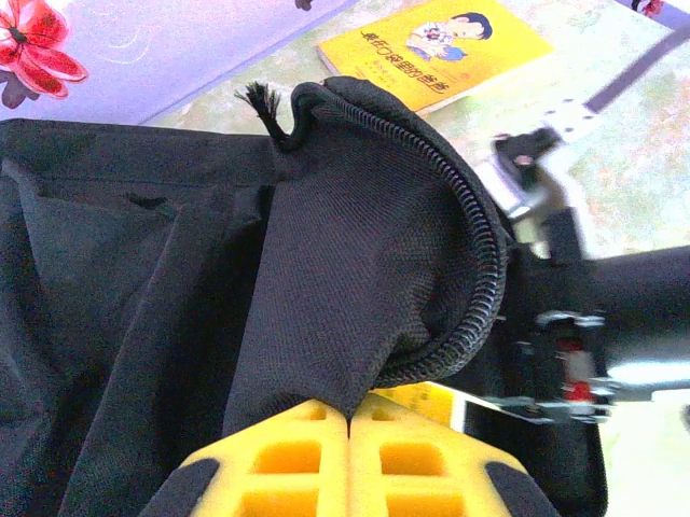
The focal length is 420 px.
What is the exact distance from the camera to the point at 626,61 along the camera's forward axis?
0.454 meters

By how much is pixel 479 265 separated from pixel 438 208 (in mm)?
17

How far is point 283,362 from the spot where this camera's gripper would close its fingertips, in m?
0.017

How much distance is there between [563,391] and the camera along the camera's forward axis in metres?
0.136

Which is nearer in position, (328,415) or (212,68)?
(328,415)

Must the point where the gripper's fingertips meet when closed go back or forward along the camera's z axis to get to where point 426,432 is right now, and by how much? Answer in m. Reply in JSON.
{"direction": "back", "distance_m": 0.023}

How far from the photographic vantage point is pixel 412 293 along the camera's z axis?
94 mm

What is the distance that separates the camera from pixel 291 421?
0.249 feet

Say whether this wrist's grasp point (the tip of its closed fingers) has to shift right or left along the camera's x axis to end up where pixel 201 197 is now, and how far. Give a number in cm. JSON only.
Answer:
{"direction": "left", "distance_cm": 10.2}

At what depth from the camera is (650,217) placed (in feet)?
1.214

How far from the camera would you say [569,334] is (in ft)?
0.456

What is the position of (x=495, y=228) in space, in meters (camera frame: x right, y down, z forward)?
(0.033, -0.006, 0.093)

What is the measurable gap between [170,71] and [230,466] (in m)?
0.471

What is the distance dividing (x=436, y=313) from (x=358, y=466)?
0.041 metres

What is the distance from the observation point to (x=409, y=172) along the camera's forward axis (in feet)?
0.347

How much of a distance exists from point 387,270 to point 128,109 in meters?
0.440

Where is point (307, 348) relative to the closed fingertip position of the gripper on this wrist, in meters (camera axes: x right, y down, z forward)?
(-0.010, -0.009, 0.001)

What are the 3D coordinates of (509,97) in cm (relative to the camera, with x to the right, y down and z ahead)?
(17.1, -16.7, 43.7)

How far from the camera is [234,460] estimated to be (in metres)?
0.064

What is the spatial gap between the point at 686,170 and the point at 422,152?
0.421 metres

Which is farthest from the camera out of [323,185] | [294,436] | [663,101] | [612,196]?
[663,101]

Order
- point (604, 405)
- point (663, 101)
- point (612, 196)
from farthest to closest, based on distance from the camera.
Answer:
point (663, 101), point (612, 196), point (604, 405)

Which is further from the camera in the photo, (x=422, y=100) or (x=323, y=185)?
(x=422, y=100)

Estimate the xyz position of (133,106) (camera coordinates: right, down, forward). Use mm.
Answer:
(-220, -158, 436)

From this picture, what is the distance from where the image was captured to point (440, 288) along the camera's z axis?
97 millimetres

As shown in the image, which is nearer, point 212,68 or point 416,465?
point 416,465

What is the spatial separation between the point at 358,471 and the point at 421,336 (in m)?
0.036
